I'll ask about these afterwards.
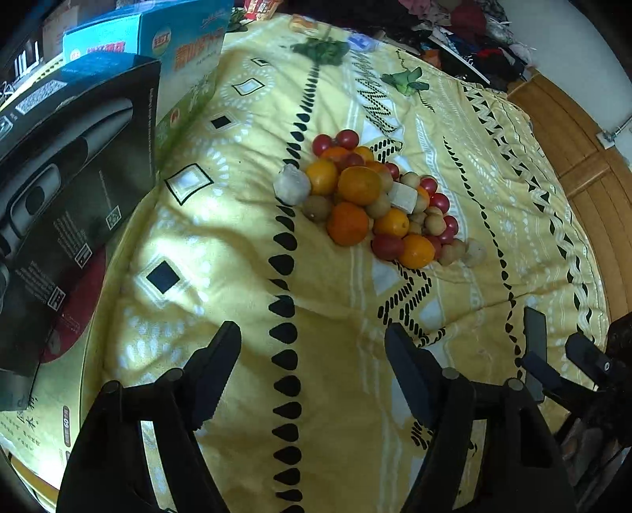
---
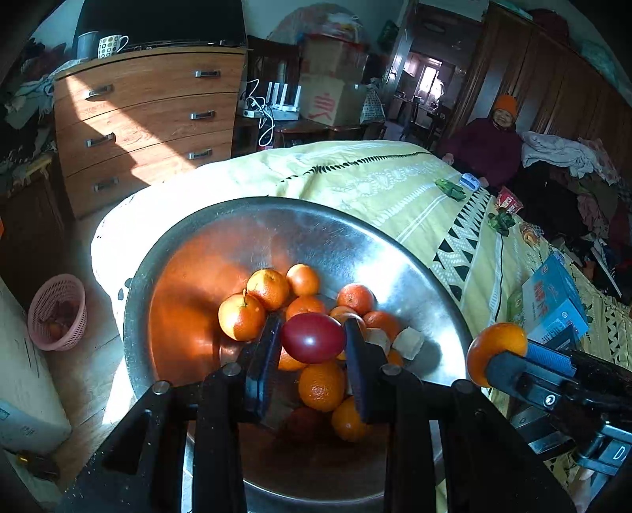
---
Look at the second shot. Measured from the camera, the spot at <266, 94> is 1.15 m away.
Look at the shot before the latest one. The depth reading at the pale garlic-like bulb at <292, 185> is 0.20 m.
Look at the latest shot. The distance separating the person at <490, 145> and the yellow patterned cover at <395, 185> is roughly 1.20 m.
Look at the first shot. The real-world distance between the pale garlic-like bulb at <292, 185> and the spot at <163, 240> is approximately 0.12 m.
